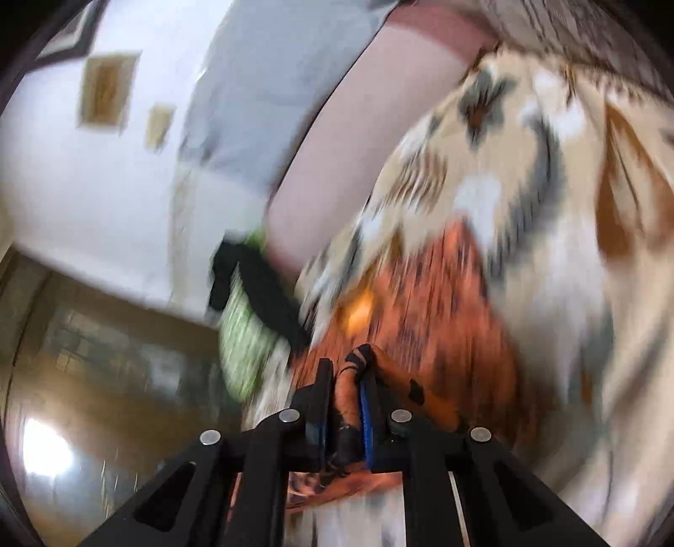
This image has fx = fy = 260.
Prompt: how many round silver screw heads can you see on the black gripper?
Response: there are four round silver screw heads on it.

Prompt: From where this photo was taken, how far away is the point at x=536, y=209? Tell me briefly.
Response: That's 0.192 m.

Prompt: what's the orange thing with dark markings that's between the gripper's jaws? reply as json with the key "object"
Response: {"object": "cloth"}

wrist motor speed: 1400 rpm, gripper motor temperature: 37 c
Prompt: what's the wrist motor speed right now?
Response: 1400 rpm

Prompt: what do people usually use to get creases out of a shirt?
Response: an iron

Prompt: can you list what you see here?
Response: there's a black gripper, an orange cloth with dark markings, a cream bedspread with leaves on it, pink and grey fabric items, a green and black bundle, a shiny brown floor and some things hung on a white wall.

